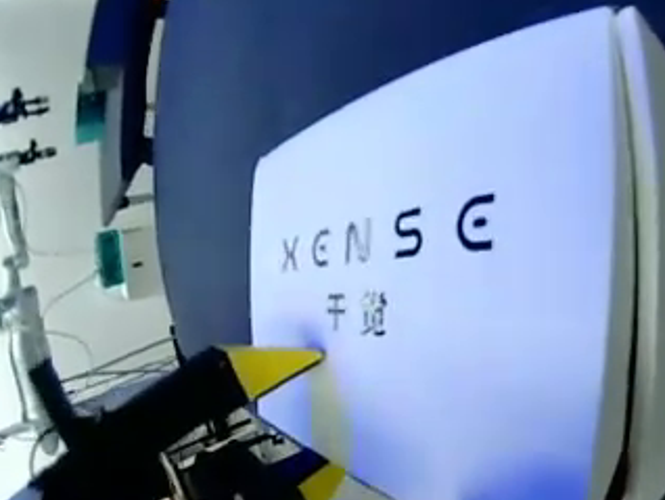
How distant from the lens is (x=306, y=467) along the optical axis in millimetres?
168

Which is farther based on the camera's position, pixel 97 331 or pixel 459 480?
pixel 97 331

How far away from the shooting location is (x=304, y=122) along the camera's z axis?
279 mm

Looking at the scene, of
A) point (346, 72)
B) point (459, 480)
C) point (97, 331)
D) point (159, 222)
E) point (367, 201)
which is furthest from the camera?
point (97, 331)

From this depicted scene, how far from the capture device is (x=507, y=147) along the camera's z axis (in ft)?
0.325

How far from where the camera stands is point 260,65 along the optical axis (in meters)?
0.335

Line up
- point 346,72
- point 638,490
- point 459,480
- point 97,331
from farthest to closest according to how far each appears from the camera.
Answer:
point 97,331 → point 346,72 → point 459,480 → point 638,490

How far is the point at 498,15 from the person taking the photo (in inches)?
6.05

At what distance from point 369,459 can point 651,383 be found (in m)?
0.099

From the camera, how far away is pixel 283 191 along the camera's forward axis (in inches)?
7.88

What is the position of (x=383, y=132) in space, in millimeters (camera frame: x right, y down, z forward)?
(15, -38, 139)

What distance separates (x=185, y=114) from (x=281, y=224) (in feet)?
1.349

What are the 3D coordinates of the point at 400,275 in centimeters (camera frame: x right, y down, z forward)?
(2.0, 0.7, 12.9)

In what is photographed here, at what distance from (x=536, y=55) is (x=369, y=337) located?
0.099 m

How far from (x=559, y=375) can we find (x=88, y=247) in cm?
315.9

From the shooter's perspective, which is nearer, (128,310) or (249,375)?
(249,375)

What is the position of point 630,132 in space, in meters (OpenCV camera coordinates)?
(0.064, -0.031, 0.081)

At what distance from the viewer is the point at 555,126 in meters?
0.088

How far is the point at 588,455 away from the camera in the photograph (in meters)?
0.074

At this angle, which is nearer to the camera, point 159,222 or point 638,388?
point 638,388

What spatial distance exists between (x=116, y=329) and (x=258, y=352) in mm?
3088

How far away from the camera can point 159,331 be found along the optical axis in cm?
298.8
